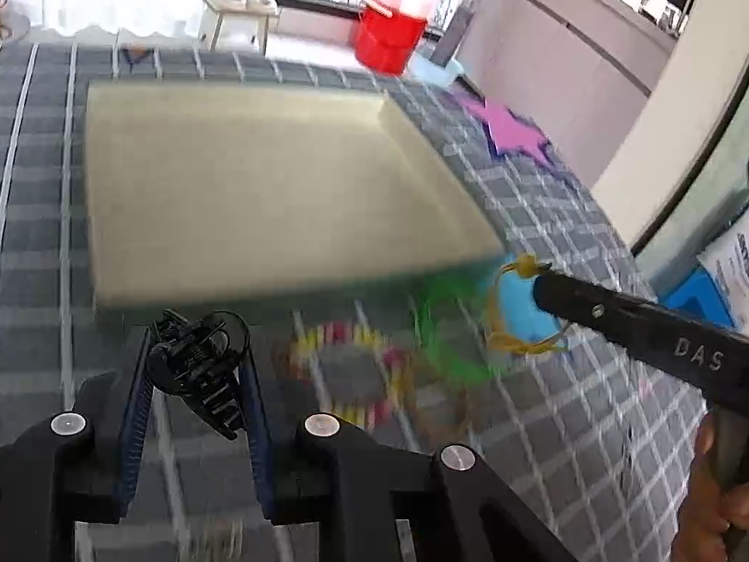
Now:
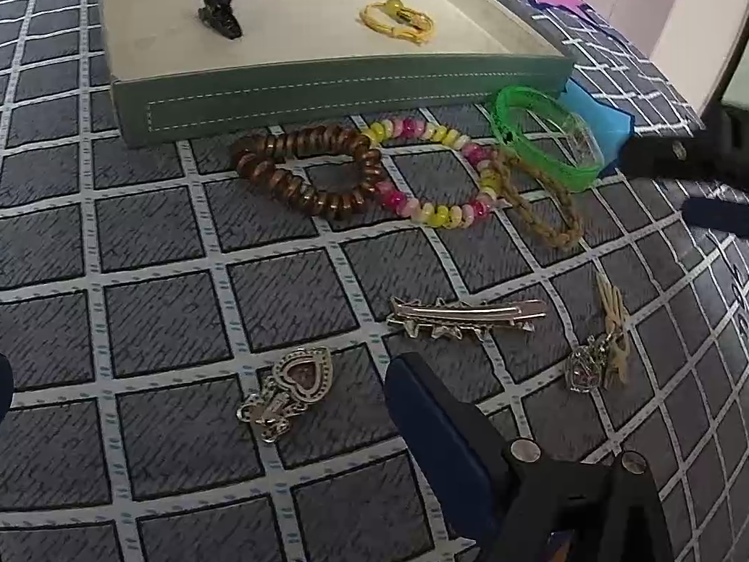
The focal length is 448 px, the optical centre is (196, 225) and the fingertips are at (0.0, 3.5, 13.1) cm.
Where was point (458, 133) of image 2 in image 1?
[381, 334]
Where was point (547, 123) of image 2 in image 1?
[468, 310]
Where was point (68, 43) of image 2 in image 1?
[51, 185]
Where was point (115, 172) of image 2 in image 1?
[90, 352]
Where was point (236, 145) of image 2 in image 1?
[185, 350]
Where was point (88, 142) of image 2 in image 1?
[68, 320]
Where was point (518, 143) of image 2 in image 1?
[432, 344]
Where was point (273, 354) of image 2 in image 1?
[204, 518]
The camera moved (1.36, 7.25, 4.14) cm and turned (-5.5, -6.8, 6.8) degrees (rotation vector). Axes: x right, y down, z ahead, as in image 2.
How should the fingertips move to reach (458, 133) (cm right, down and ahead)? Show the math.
In image 1: (381, 334)
Lens distortion: too large to triangulate
Depth by eye ≈ 18.8 cm
Right of the camera ≈ 12.8 cm
Down from the camera ≈ -4.5 cm
From the fingertips = (right, down, depth) − fingertips = (12.8, -4.5, 18.8) − (0.0, 3.5, 13.1) = (12.8, -8.0, 5.7) cm
Would the fingertips close on that exact spot? no
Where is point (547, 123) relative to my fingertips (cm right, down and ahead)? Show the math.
In image 1: (468, 310)
Lens distortion: too large to triangulate
Depth by eye ≈ 20.7 cm
Right of the camera ≈ 21.5 cm
Down from the camera ≈ -6.2 cm
From the fingertips = (right, down, depth) − fingertips = (21.5, -6.2, 20.7) − (0.0, 3.5, 13.1) = (21.5, -9.7, 7.6) cm
Would the fingertips close on that exact spot? no
